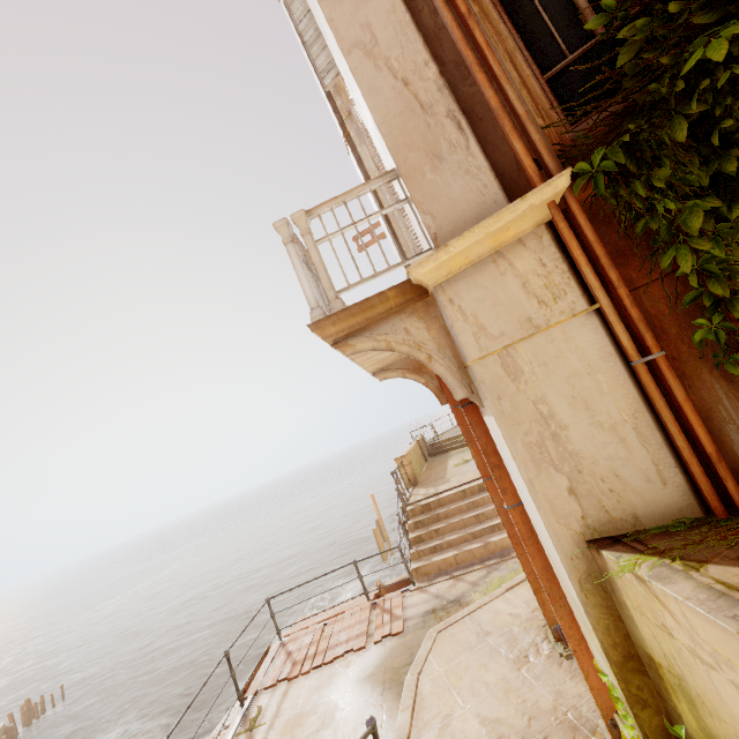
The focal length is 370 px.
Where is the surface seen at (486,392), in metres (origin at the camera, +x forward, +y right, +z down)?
(3.02, 0.96, 0.18)

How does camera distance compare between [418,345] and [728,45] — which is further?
[418,345]

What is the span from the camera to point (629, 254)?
2629 millimetres

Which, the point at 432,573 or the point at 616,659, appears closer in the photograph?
the point at 616,659

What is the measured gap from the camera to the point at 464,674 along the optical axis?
4945 millimetres

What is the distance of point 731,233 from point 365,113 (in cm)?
324

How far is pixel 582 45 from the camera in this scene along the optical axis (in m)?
3.21

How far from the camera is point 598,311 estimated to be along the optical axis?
264 centimetres

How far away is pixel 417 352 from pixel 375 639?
6302 millimetres

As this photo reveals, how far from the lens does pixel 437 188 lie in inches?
128

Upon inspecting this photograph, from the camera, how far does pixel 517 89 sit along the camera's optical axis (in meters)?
3.08

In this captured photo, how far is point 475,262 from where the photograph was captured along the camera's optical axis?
3.00 m

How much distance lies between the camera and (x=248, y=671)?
23375mm

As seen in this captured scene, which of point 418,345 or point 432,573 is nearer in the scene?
point 418,345

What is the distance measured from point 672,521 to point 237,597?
4792 cm

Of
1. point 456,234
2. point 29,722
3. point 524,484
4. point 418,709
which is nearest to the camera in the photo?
point 524,484

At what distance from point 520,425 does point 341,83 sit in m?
6.31

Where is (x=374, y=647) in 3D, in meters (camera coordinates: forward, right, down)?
(6.79, 0.10, 5.10)

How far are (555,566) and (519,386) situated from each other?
1616 millimetres

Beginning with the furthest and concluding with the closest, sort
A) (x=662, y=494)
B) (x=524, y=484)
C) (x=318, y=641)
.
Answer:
1. (x=318, y=641)
2. (x=524, y=484)
3. (x=662, y=494)

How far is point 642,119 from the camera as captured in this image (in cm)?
263

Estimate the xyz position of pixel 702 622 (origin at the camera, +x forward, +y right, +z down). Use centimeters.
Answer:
(172, 155, 118)

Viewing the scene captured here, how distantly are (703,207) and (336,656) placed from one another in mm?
8307
